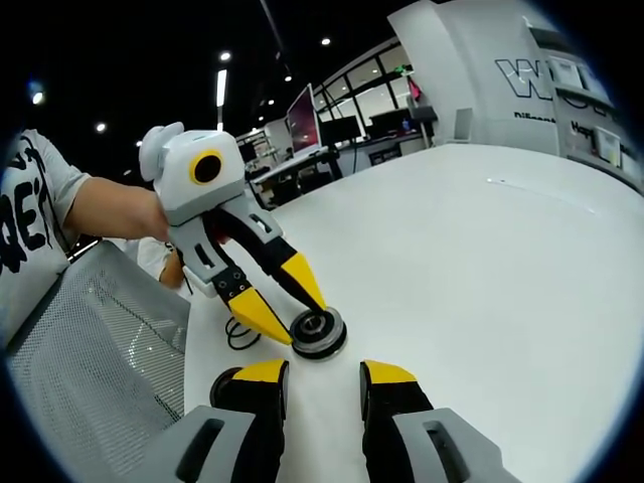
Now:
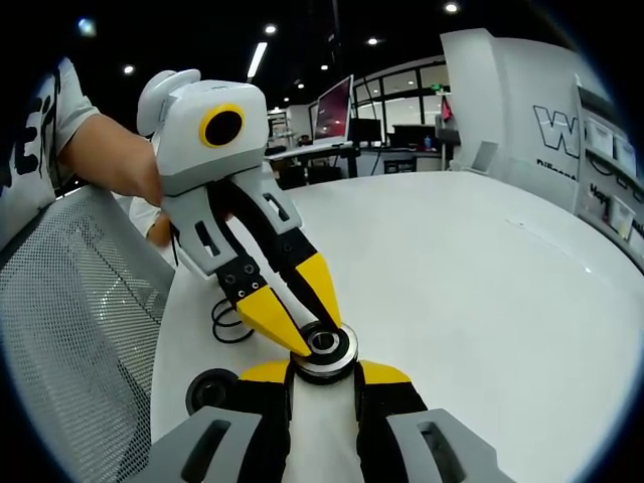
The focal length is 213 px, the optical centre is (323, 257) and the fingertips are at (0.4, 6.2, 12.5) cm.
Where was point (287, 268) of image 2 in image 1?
[276, 269]
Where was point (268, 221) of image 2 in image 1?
[256, 236]
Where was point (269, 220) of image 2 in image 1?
[256, 235]
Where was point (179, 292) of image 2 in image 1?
[197, 318]
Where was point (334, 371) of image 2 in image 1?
[323, 345]
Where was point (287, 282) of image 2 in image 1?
[278, 281]
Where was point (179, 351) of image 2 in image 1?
[203, 367]
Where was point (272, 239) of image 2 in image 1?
[260, 249]
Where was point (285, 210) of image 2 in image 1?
[267, 224]
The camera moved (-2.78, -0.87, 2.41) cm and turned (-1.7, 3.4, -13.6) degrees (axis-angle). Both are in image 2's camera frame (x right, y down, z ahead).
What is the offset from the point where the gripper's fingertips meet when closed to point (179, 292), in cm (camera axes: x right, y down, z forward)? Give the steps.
Match in image 1: (197, 318)
Lens distortion: noticeable, but triangulation still works here
With the camera's turn undone = (197, 318) rotated by (1.7, -3.4, 13.6) degrees = (170, 280)
Parallax in y = 280 - 292 = -12 px
Pixels from centre = 280 - 257 = 23 px
Depth = (focal length * move down - pixels from centre * move ahead) / parallax = (213 * (-0.87) - 23 * 2.41) / (-12) = (-185.31 - 55.43) / (-12) = -240.74 / (-12) = 20.1 cm
Right of the camera ~ -16.5 cm
Down from the camera ~ 4.0 cm
Offset = (right, down, depth) - fingertips = (-16.5, 4.0, 20.1) - (0.4, 6.2, 12.5) = (-16.9, -2.2, 7.6) cm
Is that point where the fingertips would close? no
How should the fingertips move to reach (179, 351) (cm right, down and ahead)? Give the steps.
Match in image 1: (203, 367)
Lens distortion: too large to triangulate
Estimated depth ~ 13.4 cm
Right of the camera ~ -11.9 cm
Down from the camera ~ 7.8 cm
Offset = (right, down, depth) - fingertips = (-11.9, 7.8, 13.4) - (0.4, 6.2, 12.5) = (-12.3, 1.6, 0.9) cm
Is that point where the fingertips would close? no
